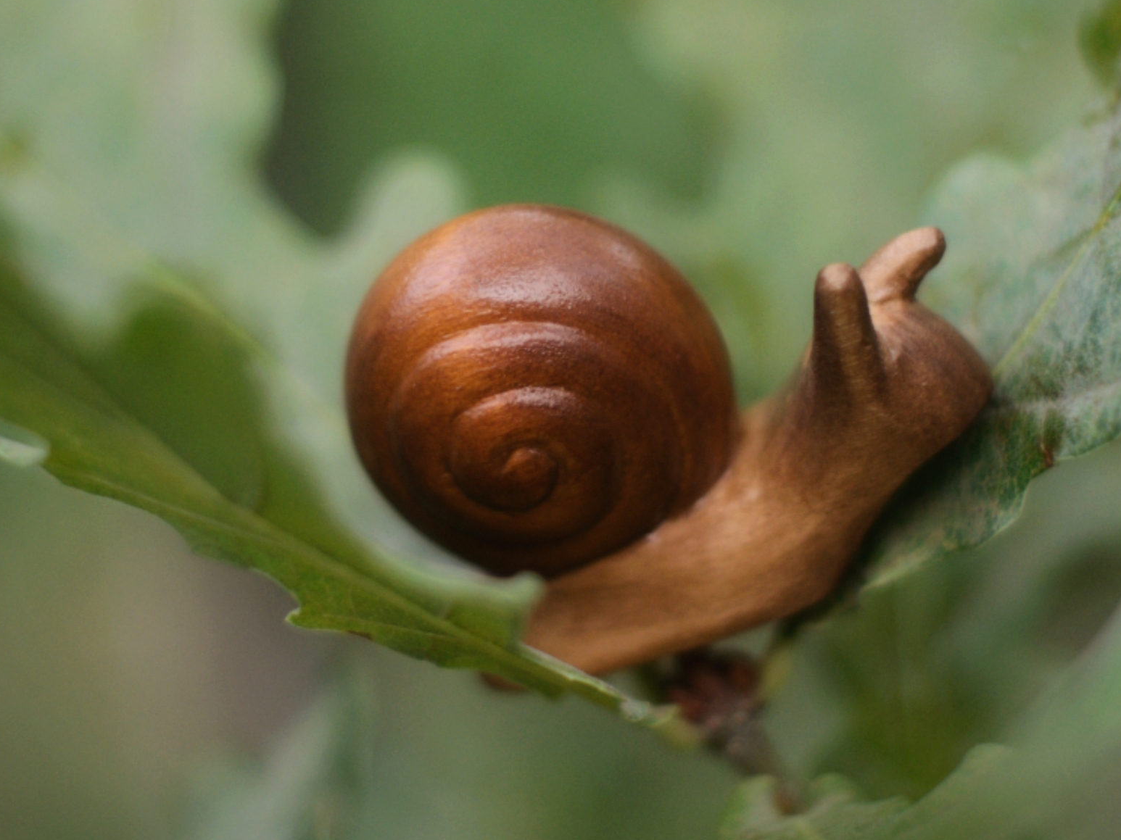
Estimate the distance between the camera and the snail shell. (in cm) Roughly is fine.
17
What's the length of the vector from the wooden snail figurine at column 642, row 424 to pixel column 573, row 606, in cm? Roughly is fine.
2
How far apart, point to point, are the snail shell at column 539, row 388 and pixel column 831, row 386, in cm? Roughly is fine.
2
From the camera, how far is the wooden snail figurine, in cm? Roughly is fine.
18
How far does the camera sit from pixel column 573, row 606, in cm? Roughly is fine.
19
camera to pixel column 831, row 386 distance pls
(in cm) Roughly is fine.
17
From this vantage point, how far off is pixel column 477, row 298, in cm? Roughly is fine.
17
